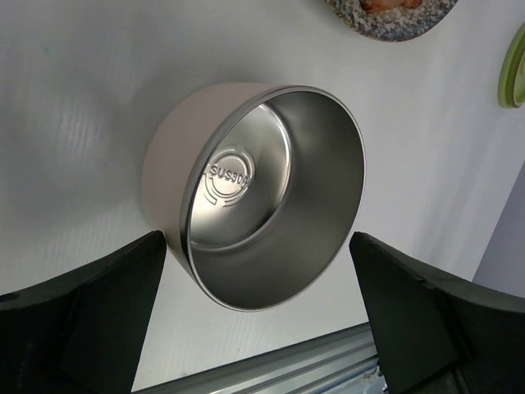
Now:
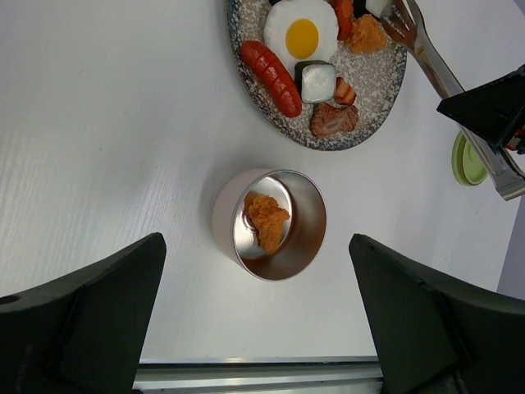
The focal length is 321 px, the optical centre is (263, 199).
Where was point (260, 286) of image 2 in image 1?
hidden
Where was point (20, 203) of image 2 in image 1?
out of view
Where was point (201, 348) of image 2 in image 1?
[174, 371]
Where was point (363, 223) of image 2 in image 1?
[399, 162]
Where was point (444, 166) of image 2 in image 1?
[492, 80]
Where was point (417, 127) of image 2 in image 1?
[482, 16]
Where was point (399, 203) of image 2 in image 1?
[441, 131]
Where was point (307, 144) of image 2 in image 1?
[355, 24]
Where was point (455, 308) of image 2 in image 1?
on the gripper
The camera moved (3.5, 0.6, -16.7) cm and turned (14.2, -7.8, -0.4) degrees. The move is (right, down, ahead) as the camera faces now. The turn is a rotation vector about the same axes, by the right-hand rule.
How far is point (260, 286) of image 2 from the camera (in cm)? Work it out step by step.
In image 1: hidden, so can't triangulate
Estimated depth ~ 39.5 cm
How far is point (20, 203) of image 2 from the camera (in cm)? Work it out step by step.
In image 1: out of view, so can't triangulate
Estimated depth ~ 26.3 cm
